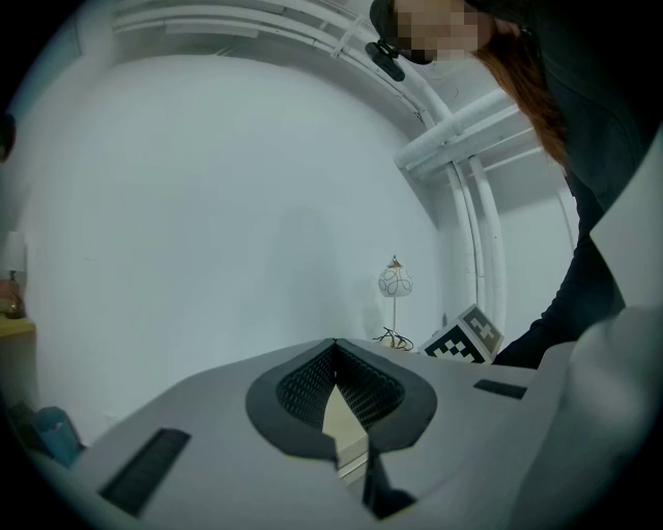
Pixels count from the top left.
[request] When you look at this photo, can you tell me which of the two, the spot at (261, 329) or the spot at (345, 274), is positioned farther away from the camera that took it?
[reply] the spot at (345, 274)
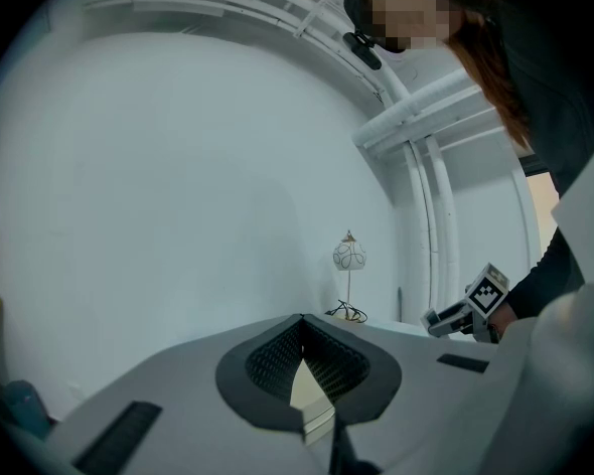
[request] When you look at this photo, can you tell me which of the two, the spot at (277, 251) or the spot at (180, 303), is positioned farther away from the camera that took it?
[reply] the spot at (277, 251)
